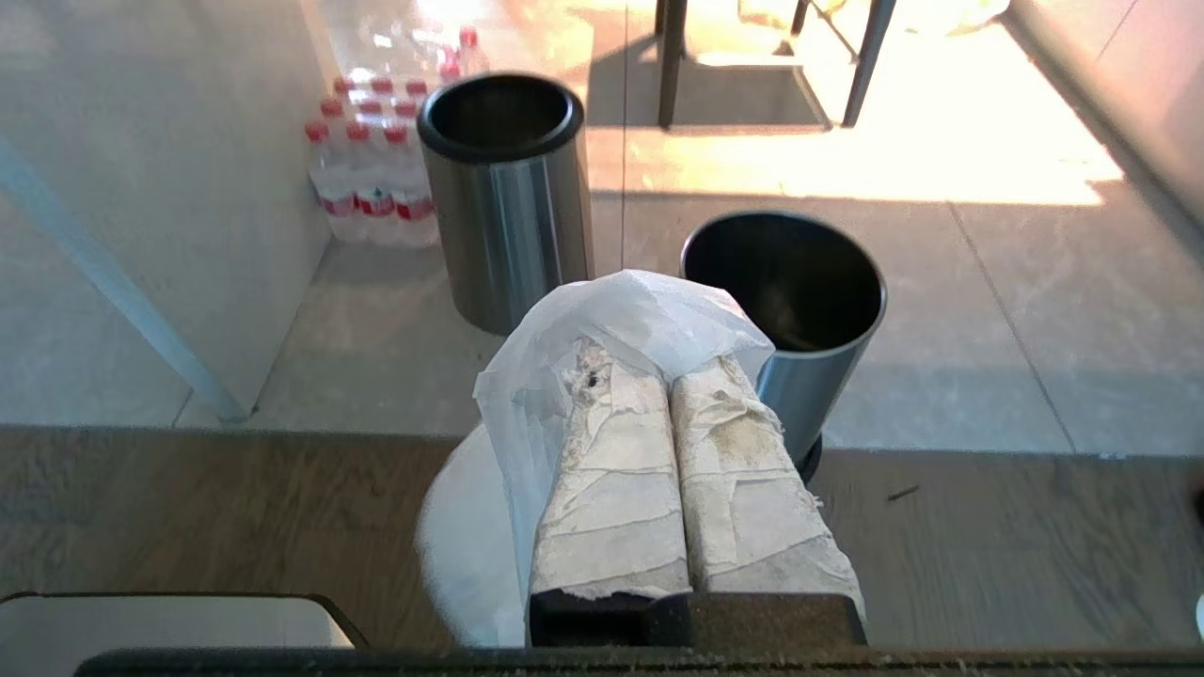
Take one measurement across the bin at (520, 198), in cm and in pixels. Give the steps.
Real size: about 20.6 cm
Endpoints: (438, 216), (587, 185)
Size in pixels = sqrt((587 - 438)^2 + (216 - 185)^2) = 152 px
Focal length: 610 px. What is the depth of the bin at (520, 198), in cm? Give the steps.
Distance = focal length * real size / size in pixels = 610 * 20.6 / 152 = 82.7 cm
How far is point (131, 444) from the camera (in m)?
0.847
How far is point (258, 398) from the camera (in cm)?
89.0
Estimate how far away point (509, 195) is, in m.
0.757
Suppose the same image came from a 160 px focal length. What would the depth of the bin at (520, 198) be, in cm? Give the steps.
Distance = focal length * real size / size in pixels = 160 * 20.6 / 152 = 21.7 cm
